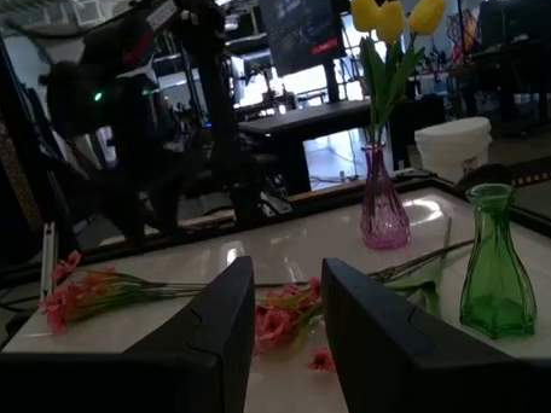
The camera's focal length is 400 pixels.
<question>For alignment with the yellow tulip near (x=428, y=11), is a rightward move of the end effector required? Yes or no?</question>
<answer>yes</answer>
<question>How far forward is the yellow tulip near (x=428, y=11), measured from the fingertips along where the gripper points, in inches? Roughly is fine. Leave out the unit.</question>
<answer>15</answer>
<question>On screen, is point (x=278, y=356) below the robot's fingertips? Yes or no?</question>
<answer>yes</answer>
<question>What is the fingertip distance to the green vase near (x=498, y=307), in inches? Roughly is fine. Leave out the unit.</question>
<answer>12</answer>
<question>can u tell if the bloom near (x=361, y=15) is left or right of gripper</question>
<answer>right</answer>
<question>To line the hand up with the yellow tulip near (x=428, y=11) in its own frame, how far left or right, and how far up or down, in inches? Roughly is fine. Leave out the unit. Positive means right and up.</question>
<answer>[7, 4]</answer>
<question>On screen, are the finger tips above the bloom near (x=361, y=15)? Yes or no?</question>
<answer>no</answer>
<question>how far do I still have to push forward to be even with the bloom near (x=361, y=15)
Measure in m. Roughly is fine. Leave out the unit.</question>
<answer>0.42</answer>
